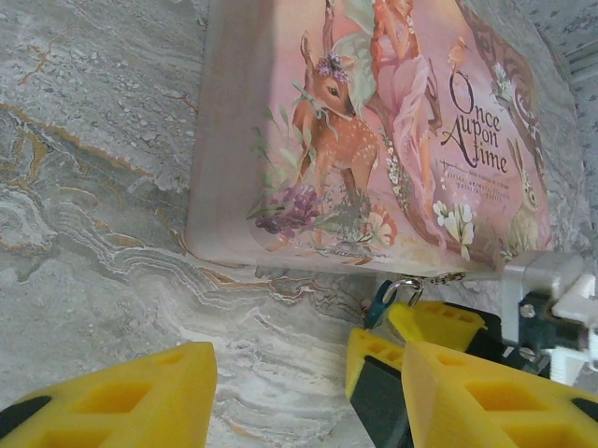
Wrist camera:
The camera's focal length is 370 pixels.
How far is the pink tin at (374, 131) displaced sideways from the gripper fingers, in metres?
0.03 metres to the right

